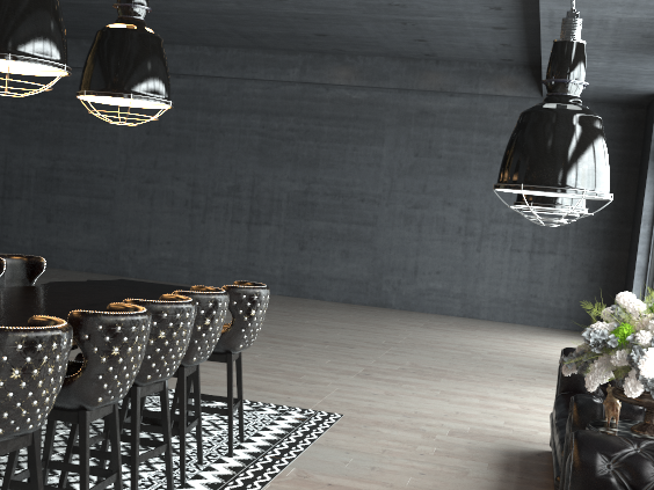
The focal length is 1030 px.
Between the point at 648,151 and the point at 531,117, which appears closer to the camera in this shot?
the point at 531,117

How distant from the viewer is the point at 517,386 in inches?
421

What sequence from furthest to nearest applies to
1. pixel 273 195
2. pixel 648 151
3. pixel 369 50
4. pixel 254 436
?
1. pixel 273 195
2. pixel 369 50
3. pixel 648 151
4. pixel 254 436

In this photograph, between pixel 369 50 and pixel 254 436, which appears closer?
pixel 254 436

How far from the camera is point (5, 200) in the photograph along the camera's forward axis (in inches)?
774

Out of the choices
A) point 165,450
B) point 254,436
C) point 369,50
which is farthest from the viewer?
point 369,50

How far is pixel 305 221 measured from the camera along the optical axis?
1844 centimetres

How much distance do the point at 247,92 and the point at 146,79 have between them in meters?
12.5

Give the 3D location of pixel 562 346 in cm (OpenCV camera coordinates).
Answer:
(337, 147, 1486)

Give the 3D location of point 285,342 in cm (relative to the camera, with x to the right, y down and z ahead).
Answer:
(-49, 117, 1225)

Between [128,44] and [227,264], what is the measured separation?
12.6 meters

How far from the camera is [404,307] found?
18.1 meters

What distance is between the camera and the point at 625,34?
11395 mm

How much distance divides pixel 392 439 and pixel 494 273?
10589 millimetres

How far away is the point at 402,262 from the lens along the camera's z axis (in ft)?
59.4

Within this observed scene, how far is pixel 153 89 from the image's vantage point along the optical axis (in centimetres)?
631

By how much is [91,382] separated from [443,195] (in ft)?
46.0

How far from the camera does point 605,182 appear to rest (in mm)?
3403

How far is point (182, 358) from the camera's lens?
5.69m

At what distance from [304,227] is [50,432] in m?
13.8

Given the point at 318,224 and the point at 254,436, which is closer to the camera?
the point at 254,436

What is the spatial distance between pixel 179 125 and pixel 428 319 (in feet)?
19.3

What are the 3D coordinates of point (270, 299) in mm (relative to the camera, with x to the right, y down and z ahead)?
(-967, 937, 17605)
